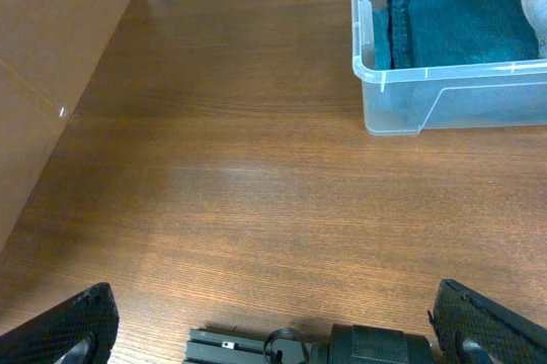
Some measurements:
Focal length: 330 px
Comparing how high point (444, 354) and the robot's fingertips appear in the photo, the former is lower.
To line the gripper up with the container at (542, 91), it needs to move 28.5 centimeters to the right.
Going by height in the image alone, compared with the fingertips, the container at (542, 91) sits higher.
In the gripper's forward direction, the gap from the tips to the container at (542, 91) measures 29.1 centimeters.
